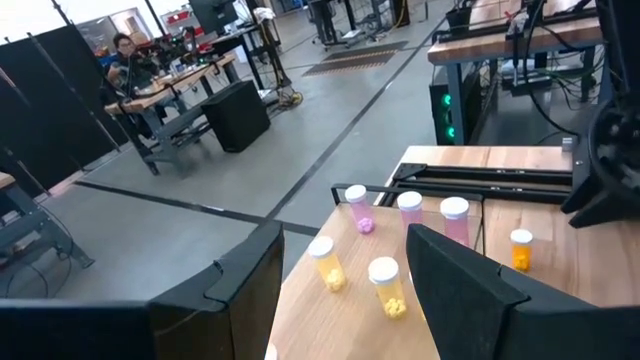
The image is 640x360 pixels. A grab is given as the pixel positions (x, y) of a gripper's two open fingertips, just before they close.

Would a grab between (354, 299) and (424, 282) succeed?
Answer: Yes

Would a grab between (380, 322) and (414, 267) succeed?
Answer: Yes

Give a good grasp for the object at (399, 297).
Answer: [[364, 296], [413, 282]]

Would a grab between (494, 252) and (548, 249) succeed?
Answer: Yes

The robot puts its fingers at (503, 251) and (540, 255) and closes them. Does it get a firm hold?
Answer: Yes

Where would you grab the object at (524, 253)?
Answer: [[503, 250], [540, 253]]

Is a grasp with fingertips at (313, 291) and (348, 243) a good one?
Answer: Yes

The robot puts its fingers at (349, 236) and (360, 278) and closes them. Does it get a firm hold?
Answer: No

